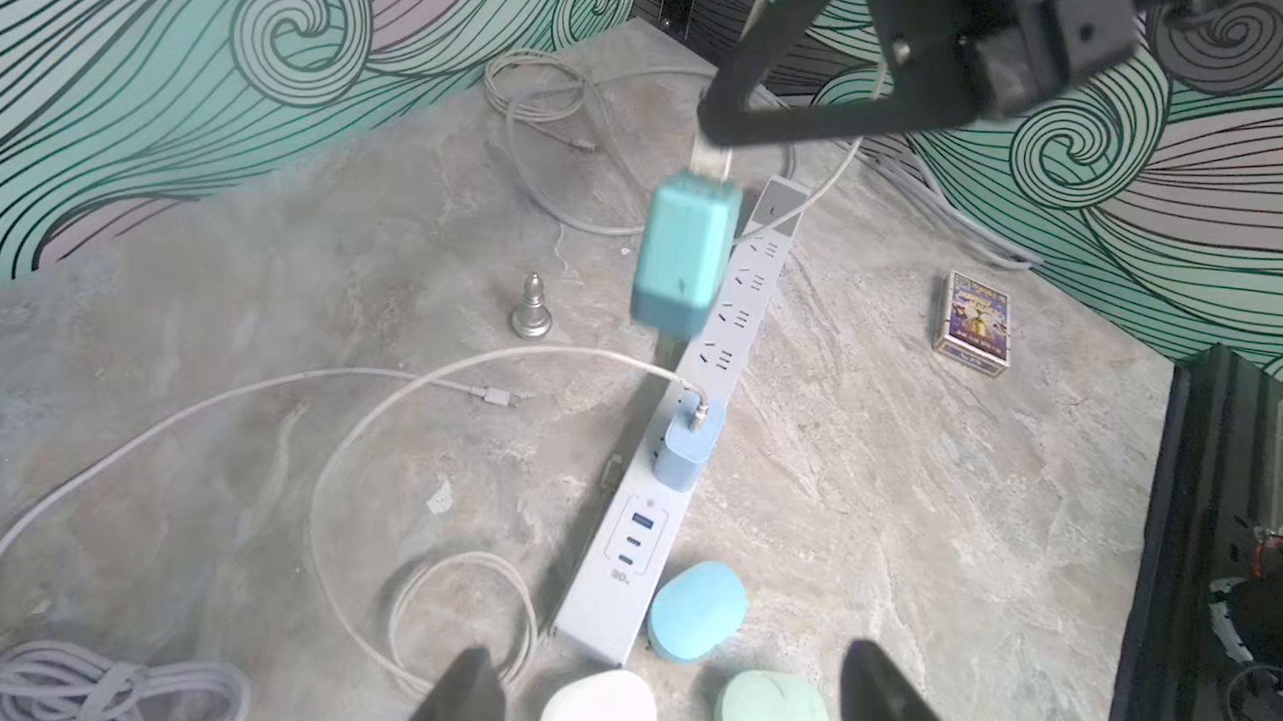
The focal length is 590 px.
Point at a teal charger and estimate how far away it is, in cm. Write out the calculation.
Pixel: (687, 231)
Opposite edges: (641, 245), (726, 265)
Size in pixels = sqrt((726 - 641)**2 + (265 - 245)**2) = 87 px
Real size ~ 2.7 cm
Distance = focal length * real size / size in pixels = 590 * 2.7 / 87 = 18.3 cm
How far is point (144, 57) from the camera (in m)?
0.40
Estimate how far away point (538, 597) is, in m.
0.34
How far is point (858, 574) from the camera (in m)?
0.39
